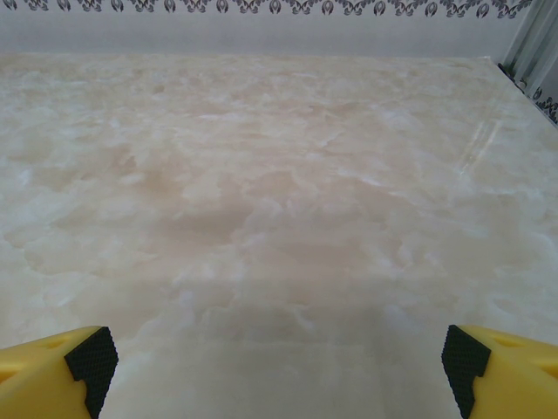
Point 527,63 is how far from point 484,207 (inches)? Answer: They're about 11.1 in apart.
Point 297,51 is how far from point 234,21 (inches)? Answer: They're about 3.2 in apart.
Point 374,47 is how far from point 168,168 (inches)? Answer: They're about 11.9 in apart.
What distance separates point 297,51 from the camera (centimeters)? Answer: 41.5 cm, roughly.
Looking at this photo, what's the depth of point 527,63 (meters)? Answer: I'd estimate 0.403 m.
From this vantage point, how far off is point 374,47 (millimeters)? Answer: 413 mm, roughly.
